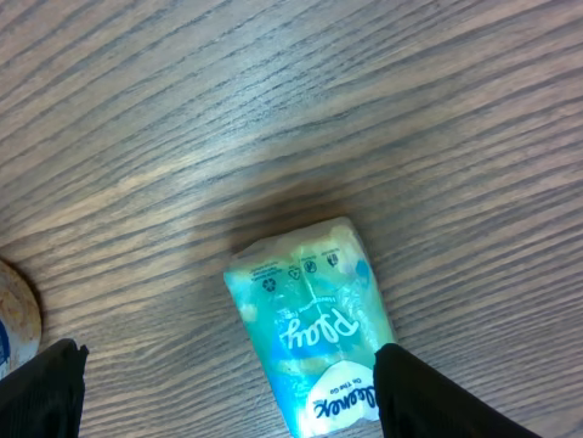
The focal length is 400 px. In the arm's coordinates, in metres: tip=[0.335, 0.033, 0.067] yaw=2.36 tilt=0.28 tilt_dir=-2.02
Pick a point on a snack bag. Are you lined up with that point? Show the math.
Snack bag: at (300, 279)
Where the gripper would land: (252, 294)
Error right in the picture ≈ 0.017 m
Error up in the picture ≈ 0.006 m
Picture right, in the arm's axes = (cos(yaw), sin(yaw)) = (cos(2.36), sin(2.36)) = (-0.710, 0.704)
Picture up, in the arm's axes = (-sin(yaw), cos(yaw)) = (-0.704, -0.710)
Move = error right · picture right + error up · picture up = 0.017 · (-0.710, 0.704) + 0.006 · (-0.704, -0.710) = (-0.016, 0.008) m
Goal = tip + move = (0.335, 0.033) + (-0.016, 0.008) = (0.319, 0.041) m
Distance to move = √((-0.016)² + 0.008²) = 0.018 m
Lined up (within 0.02 m)? 0.018 < 0.02, so yes
